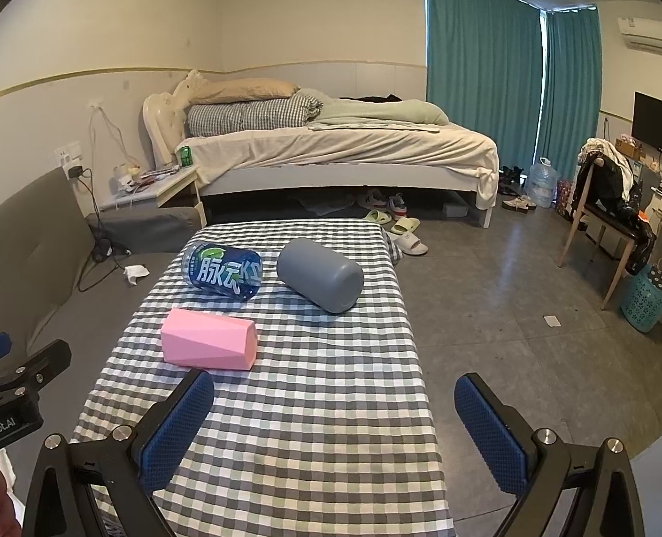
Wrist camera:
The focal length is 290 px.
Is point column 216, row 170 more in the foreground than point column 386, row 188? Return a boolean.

True

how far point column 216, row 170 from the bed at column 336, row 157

71 cm.

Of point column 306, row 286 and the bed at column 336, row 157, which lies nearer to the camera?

Point column 306, row 286.

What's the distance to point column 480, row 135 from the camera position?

150 cm.

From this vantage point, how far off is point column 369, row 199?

188 cm.

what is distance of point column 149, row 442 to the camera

6 cm.

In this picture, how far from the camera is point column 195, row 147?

150 cm.

